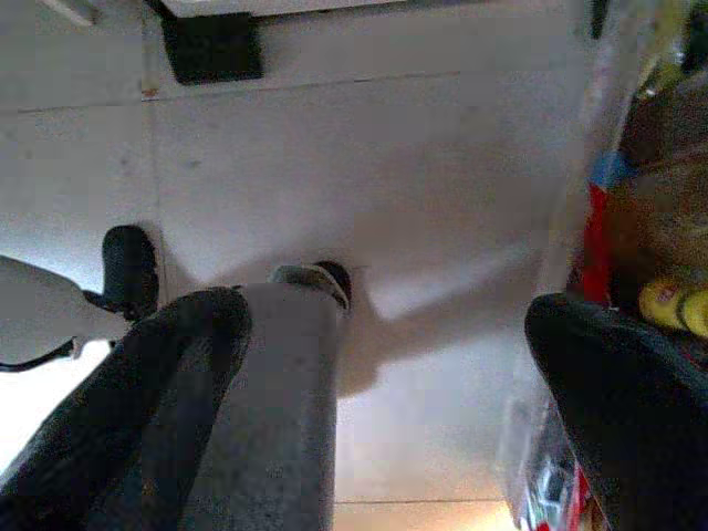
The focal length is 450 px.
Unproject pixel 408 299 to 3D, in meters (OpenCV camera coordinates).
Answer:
(0.074, 0.053, 0.611)

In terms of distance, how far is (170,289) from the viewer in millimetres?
626

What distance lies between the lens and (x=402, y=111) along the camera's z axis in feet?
1.90

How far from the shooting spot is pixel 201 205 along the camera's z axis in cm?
60.6

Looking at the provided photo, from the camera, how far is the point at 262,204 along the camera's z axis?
602mm

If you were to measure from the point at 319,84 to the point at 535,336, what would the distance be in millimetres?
544

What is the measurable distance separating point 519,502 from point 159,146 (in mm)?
690

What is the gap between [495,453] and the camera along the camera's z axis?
0.64 m

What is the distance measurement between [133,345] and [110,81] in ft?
2.13

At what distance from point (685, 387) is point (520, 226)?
0.56 meters

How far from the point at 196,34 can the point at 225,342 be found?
591 mm

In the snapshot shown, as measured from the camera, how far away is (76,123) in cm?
60.3

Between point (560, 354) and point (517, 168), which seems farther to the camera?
point (517, 168)

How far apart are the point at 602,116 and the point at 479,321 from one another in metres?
0.31

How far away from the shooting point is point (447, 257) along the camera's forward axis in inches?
23.83

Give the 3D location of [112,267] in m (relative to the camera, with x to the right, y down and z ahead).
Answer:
(-0.322, 0.008, 0.590)

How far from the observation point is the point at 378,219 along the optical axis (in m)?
0.60

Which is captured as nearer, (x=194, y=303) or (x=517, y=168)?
(x=194, y=303)

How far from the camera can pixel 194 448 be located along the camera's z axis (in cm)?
7.4

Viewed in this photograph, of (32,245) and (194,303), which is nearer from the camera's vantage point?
(194,303)

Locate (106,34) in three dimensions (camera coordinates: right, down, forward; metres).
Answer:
(-0.325, -0.296, 0.581)
